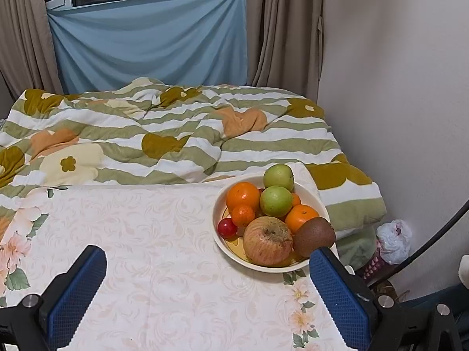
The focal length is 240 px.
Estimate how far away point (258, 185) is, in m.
0.446
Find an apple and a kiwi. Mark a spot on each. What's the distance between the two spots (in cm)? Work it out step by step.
Apple: at (266, 240), depth ≈ 30.3 cm
Kiwi: at (314, 231), depth ≈ 30.3 cm
Offset in the image plane ≈ 6.9 cm
Depth offset = 30.3 − 30.3 = 0.0 cm
Straight-line distance = √(offset in the image plane² + depth offset²) = √(6.9² + 0.0²) = 6.9 cm
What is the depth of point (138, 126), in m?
0.941
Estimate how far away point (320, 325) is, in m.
0.266
